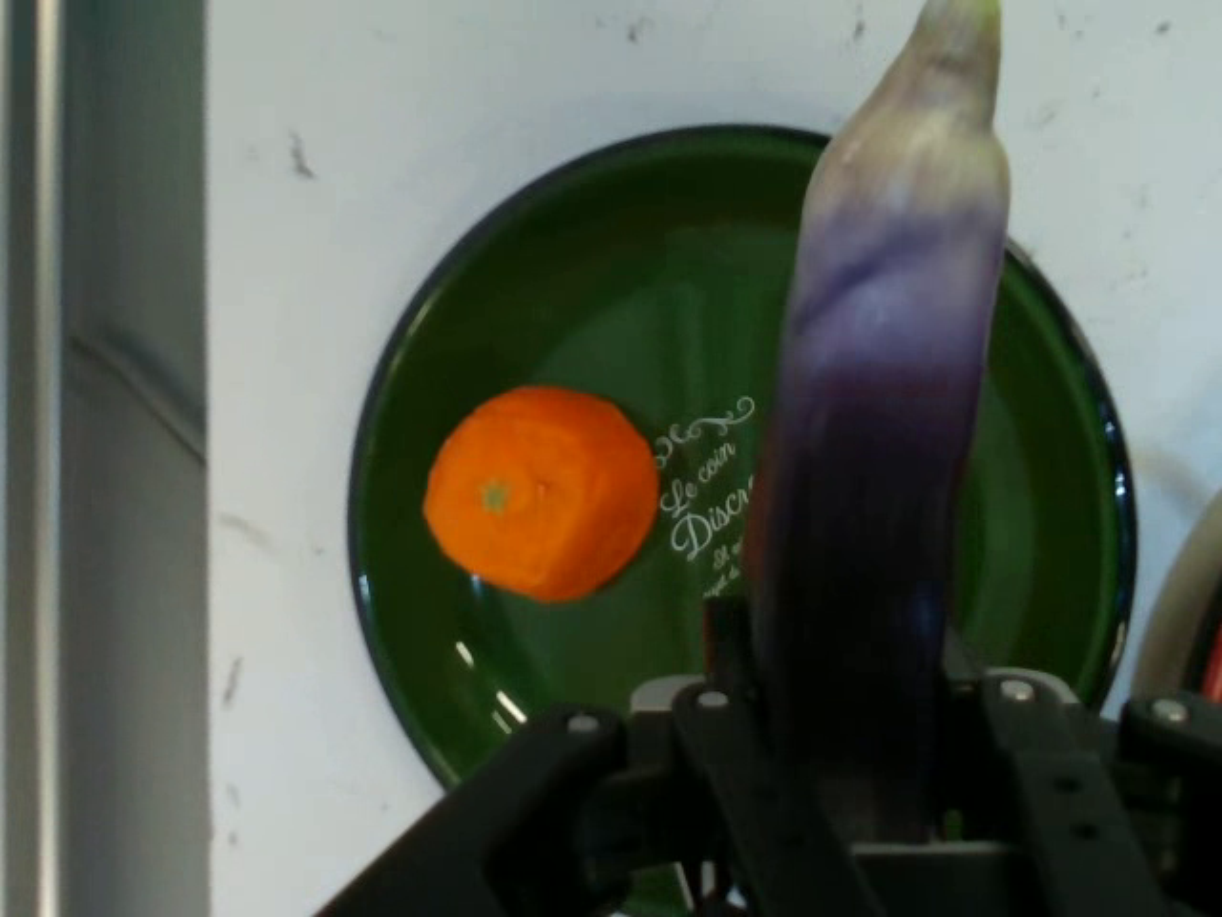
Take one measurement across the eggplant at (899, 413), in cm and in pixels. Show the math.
Real span ≈ 2.3 cm
Opposite edges: (777, 397), (973, 423)
Span in the image = √((973 − 777)² + (423 − 397)²) = 198 px
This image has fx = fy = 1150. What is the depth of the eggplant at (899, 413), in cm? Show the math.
Depth = focal length × real span ÷ span in the image = 1150 × 2.3 ÷ 198 = 13.4 cm
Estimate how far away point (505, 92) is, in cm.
38.5
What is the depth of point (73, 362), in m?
0.469
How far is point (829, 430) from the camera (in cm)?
13.8
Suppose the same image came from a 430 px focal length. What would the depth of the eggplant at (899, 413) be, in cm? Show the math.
Depth = focal length × real span ÷ span in the image = 430 × 2.3 ÷ 198 = 5.0 cm
